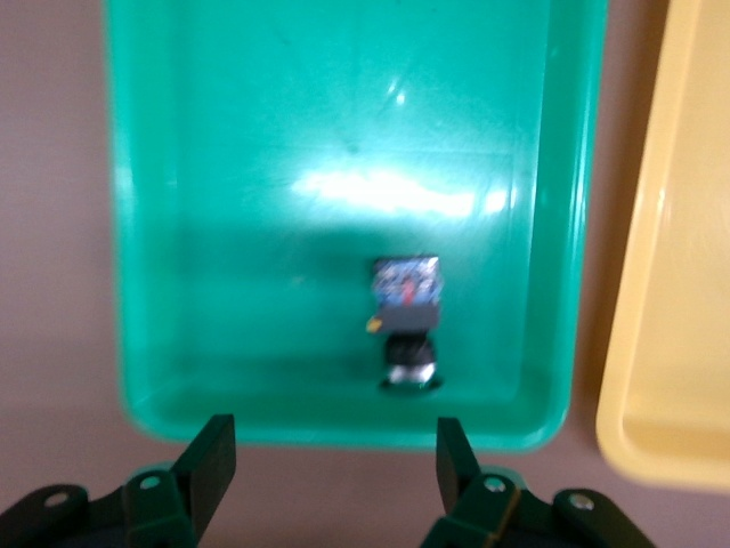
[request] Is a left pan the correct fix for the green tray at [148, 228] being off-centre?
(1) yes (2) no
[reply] 1
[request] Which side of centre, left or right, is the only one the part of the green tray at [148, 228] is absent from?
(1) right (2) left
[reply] 1
